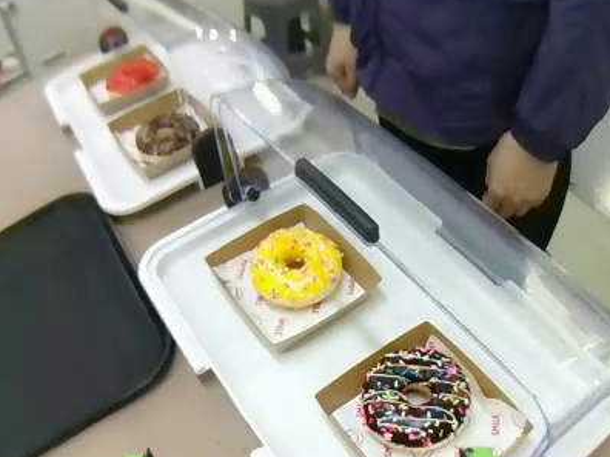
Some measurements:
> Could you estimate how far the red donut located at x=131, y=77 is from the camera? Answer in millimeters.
890 millimeters
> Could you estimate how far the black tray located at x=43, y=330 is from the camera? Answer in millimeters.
588 millimeters
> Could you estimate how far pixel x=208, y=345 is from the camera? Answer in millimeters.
541 millimeters
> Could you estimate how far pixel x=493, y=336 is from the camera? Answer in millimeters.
332 millimeters
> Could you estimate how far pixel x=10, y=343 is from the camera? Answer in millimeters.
581 millimeters
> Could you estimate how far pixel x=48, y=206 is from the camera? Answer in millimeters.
726 millimeters
